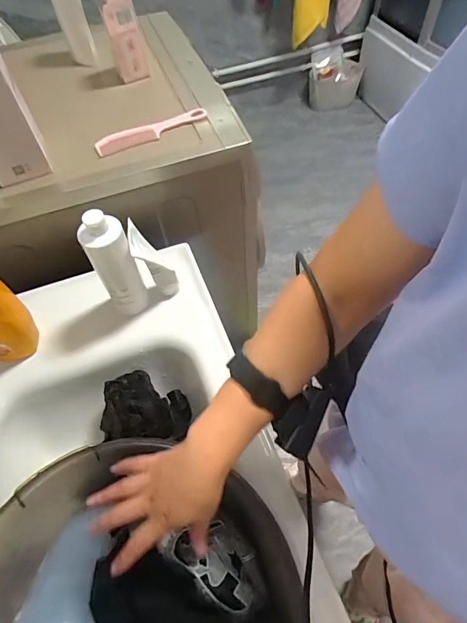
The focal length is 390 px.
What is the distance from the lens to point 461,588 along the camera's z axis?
0.27 m

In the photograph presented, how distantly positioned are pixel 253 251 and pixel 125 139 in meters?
0.39

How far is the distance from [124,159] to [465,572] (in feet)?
2.28

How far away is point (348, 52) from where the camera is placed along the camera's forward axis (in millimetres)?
1855

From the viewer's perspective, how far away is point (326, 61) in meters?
1.85

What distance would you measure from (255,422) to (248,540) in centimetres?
21.3

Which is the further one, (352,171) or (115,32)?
(352,171)

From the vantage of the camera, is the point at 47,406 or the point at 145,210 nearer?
the point at 47,406

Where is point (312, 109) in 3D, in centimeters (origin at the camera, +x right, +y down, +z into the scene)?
(40.9, -104.9, 202.8)

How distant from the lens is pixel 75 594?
0.50 meters

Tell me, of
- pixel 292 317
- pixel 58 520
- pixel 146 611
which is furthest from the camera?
pixel 58 520

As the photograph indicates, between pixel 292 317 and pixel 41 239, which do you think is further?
pixel 41 239

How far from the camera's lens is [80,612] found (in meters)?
0.49

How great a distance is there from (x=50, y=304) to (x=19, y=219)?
147 millimetres

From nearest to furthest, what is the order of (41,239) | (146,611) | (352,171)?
(146,611) → (41,239) → (352,171)

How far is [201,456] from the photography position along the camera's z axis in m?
0.36

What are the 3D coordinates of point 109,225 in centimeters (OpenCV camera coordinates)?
(-16.3, -11.3, 51.4)

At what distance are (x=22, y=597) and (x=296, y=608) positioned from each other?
33.4 centimetres

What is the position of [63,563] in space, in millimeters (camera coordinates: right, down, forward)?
(-227, 336, 521)

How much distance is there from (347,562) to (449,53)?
1.28 metres

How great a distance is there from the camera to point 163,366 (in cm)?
65.9

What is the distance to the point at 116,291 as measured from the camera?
602 mm

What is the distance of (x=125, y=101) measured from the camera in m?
0.84
